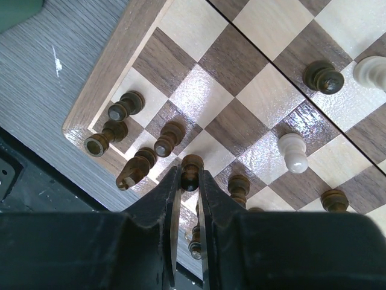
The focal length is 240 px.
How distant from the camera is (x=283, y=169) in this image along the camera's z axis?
0.159m

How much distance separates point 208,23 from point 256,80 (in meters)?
0.042

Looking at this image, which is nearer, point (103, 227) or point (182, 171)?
point (103, 227)

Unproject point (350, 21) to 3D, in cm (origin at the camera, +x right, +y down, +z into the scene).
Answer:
(7.7, -6.1, 11.5)

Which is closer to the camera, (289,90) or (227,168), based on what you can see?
(289,90)

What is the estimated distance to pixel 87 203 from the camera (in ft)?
0.831

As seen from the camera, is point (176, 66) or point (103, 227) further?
point (176, 66)

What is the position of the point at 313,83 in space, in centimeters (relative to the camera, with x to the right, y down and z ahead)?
(6.0, -3.1, 11.9)

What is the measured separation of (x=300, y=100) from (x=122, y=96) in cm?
10.9

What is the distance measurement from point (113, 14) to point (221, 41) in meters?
0.084

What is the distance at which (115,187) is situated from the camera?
23.4 centimetres

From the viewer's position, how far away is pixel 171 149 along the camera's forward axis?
0.146 meters

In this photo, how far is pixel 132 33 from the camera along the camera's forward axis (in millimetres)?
139

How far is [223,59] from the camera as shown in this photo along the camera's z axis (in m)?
0.135

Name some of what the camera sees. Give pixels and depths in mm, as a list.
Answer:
- pale pawn (292, 153): 130 mm
- dark brown pawn (191, 168): 151 mm

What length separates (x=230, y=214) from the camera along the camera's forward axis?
0.076m

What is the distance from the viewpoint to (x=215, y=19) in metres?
0.127

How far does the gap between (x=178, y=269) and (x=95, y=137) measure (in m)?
0.200
